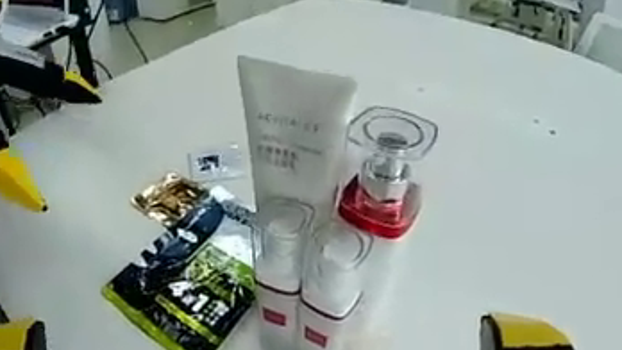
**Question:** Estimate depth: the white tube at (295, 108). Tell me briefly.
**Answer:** The depth of the white tube at (295, 108) is 17.2 centimeters.

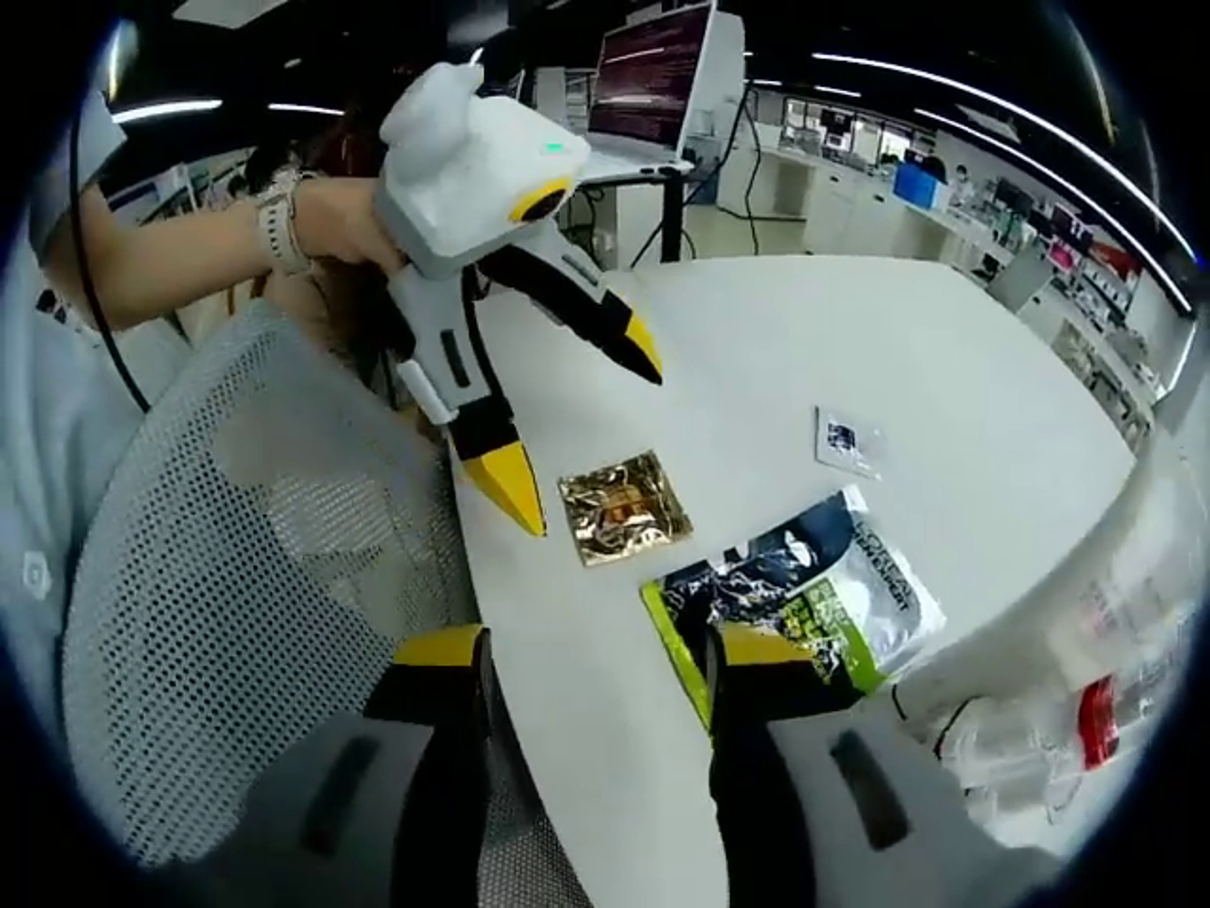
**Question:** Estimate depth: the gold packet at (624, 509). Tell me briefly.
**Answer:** The depth of the gold packet at (624, 509) is 23.0 centimeters.

